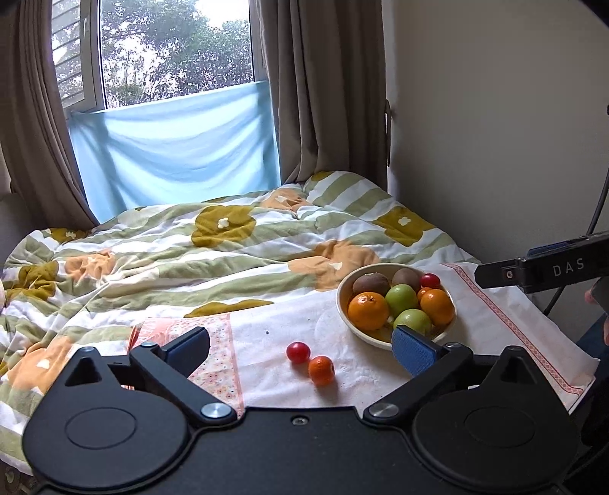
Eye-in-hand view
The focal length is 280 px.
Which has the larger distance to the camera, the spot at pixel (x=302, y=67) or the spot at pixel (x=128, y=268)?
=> The spot at pixel (x=302, y=67) sits farther back.
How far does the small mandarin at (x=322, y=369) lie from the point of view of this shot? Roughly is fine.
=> Somewhere near 34 centimeters.
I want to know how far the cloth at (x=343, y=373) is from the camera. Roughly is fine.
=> It's 37 centimeters away.
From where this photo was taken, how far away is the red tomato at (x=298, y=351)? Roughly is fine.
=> The camera is 38 centimeters from the red tomato at (x=298, y=351).
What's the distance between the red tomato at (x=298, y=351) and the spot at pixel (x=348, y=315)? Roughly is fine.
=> About 10 centimeters, straight-line.
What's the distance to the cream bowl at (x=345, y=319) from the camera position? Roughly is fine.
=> Its depth is about 41 centimeters.
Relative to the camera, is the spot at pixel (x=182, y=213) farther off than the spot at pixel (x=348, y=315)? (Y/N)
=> Y
